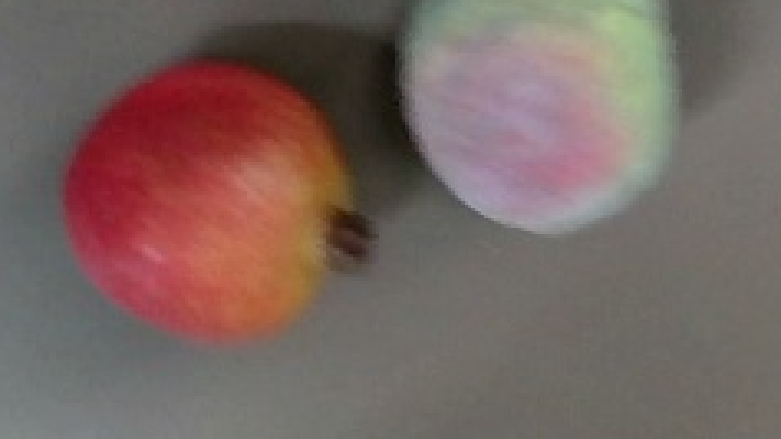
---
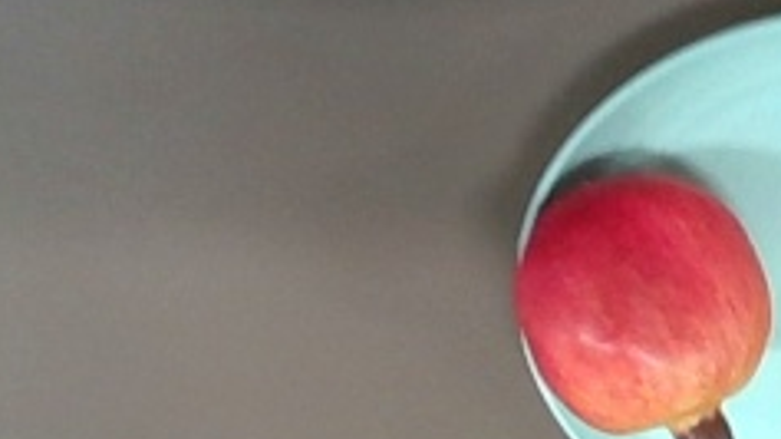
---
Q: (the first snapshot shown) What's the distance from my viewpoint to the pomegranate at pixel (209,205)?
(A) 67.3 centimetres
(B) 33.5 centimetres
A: (B) 33.5 centimetres
